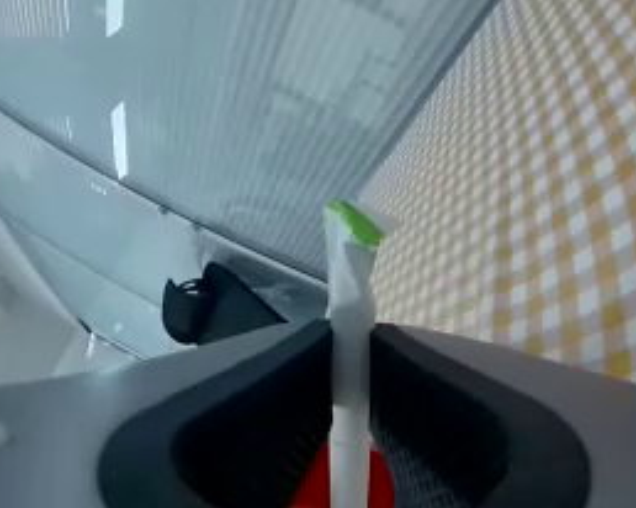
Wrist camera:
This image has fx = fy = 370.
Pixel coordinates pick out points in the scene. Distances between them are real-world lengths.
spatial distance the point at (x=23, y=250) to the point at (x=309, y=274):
94.9 in
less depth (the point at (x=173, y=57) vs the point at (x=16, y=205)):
the point at (x=173, y=57)
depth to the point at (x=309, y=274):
43.8 in
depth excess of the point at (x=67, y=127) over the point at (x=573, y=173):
29.7 in
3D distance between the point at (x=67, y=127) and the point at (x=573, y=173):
45.8 in
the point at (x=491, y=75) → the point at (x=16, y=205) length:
86.4 in
